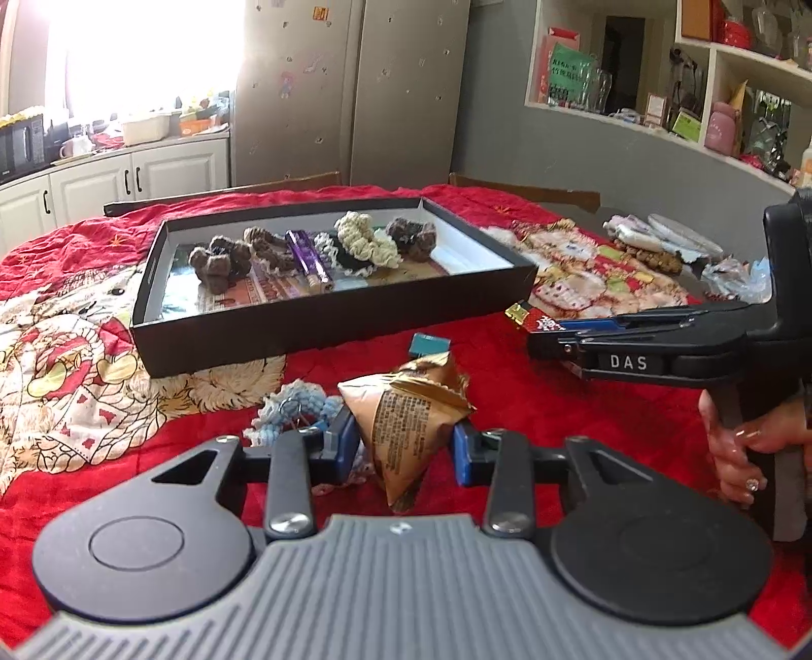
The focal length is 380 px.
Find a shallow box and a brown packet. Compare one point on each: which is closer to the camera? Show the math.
Shallow box: at (184, 328), depth ≈ 20.2 cm
Brown packet: at (407, 411), depth ≈ 13.2 cm
Depths: 13.2 < 20.2
Closer: brown packet
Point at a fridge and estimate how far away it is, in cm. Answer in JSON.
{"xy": [350, 88], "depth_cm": 120.4}
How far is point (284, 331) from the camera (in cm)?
23.6
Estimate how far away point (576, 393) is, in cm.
23.9
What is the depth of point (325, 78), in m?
1.14
